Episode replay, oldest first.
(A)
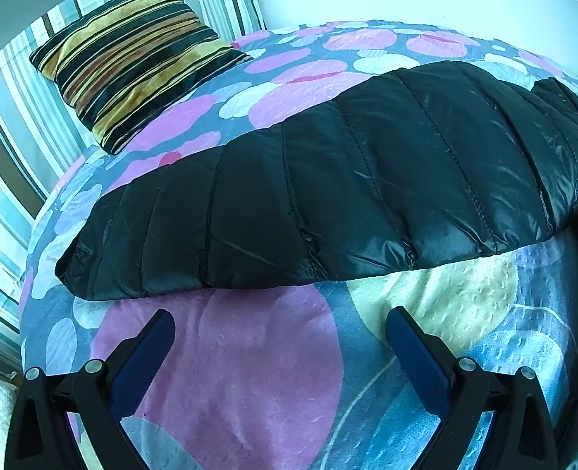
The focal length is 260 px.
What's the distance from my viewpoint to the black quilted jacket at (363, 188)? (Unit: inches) 4.9 inches
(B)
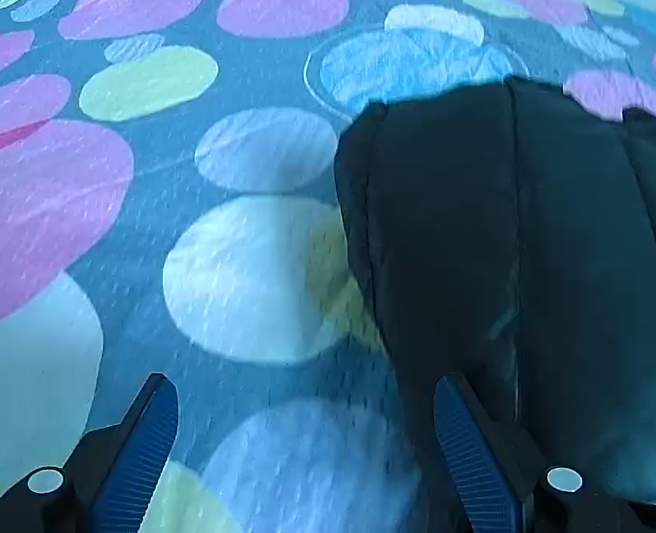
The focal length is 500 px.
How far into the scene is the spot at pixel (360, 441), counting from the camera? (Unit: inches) 6.2 inches
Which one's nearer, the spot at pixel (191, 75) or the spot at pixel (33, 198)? the spot at pixel (33, 198)
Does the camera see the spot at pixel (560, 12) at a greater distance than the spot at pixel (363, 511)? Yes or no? yes
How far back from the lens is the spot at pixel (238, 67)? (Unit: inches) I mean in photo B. 12.6 inches
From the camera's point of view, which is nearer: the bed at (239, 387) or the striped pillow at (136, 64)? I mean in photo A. the bed
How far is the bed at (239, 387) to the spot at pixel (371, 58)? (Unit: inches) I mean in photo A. 16.8 inches
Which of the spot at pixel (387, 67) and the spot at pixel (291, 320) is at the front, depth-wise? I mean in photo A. the spot at pixel (291, 320)
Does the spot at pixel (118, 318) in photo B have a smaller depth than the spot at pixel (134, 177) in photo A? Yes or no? yes
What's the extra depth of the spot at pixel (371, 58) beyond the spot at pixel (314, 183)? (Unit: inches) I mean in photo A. 6.9 inches
